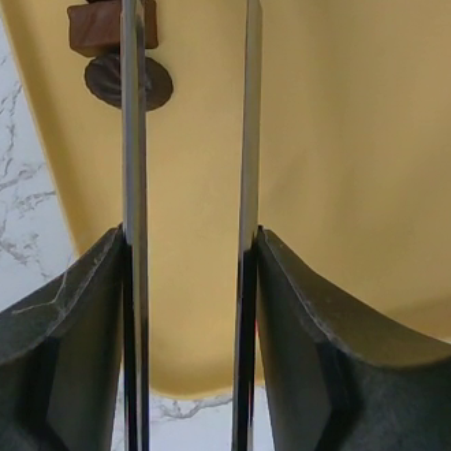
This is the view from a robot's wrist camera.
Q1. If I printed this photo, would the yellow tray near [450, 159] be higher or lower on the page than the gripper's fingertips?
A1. higher

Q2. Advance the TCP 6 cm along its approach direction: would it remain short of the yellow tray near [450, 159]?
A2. no

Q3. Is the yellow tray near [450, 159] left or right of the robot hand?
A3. right

